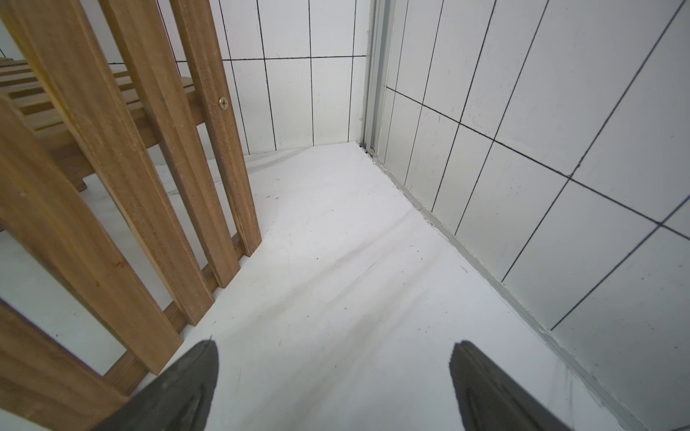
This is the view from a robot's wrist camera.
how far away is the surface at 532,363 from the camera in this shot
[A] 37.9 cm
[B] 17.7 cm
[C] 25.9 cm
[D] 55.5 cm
B
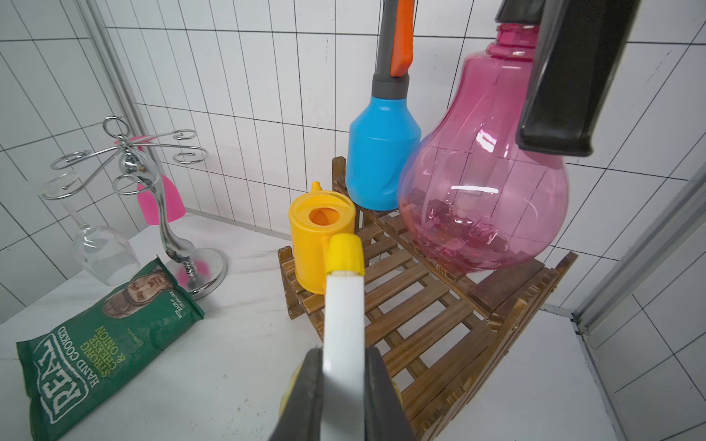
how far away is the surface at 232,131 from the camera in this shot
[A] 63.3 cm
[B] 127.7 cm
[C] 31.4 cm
A
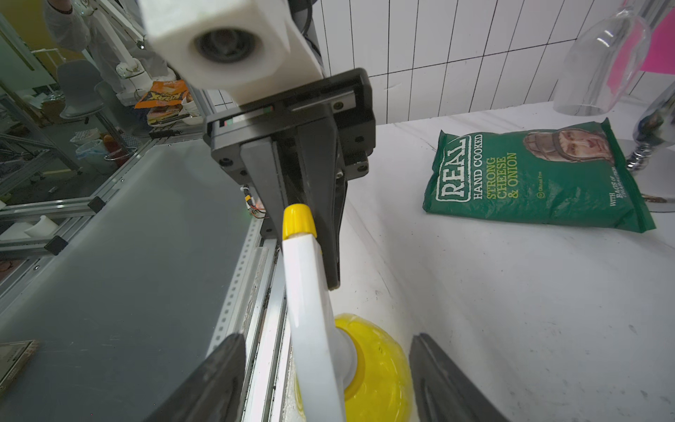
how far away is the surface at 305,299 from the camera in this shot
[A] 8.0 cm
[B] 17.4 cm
A
